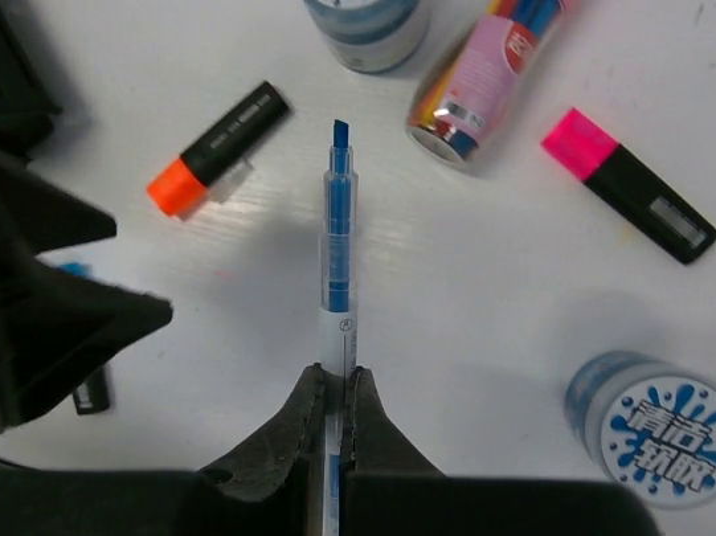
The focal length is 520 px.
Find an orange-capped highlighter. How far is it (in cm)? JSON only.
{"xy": [184, 184], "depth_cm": 32.6}
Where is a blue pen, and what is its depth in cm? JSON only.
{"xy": [338, 314], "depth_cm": 13.0}
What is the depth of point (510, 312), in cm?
30.5
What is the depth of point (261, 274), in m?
0.335
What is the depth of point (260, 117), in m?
0.318
